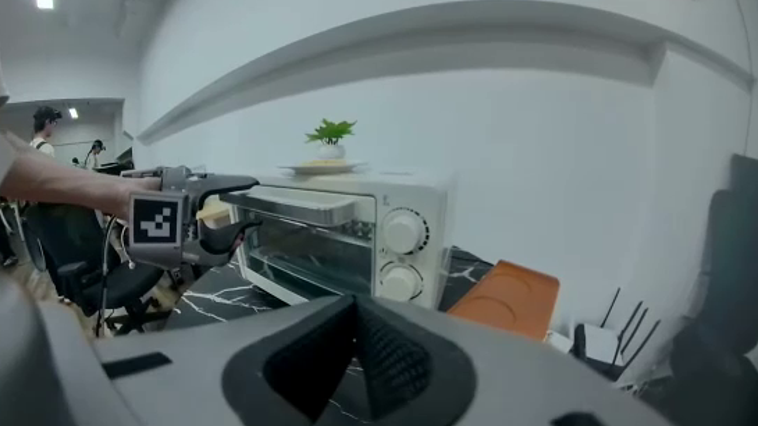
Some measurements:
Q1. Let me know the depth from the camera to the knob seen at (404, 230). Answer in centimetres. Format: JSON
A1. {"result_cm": 20.9}

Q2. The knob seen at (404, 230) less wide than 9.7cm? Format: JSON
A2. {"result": true}

